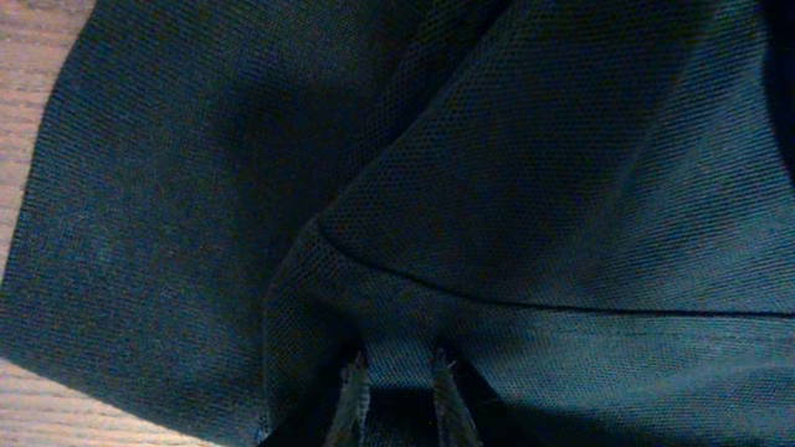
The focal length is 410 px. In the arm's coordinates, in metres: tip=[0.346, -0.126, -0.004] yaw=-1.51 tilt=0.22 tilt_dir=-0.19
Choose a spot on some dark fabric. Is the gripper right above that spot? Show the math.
Dark fabric: at (393, 174)
Spot straight below the gripper: (395, 362)
Error right in the image ≈ 0.000 m
Error up in the image ≈ 0.045 m
Image right, in the arm's axes = (cos(yaw), sin(yaw)) = (cos(-1.51), sin(-1.51)) = (0.061, -0.998)
Image up, in the arm's axes = (-sin(yaw), cos(yaw)) = (0.998, 0.061)
Move = error right · image right + error up · image up = 0.000 · (0.061, -0.998) + 0.045 · (0.998, 0.061) = (0.045, 0.003) m
Goal = tip + move = (0.346, -0.126) + (0.045, 0.003) = (0.391, -0.123) m
Distance to move = √(0.045² + 0.003²) = 0.045 m
Lined up (within 0.02 m)? 0.045 ≥ 0.02, so no
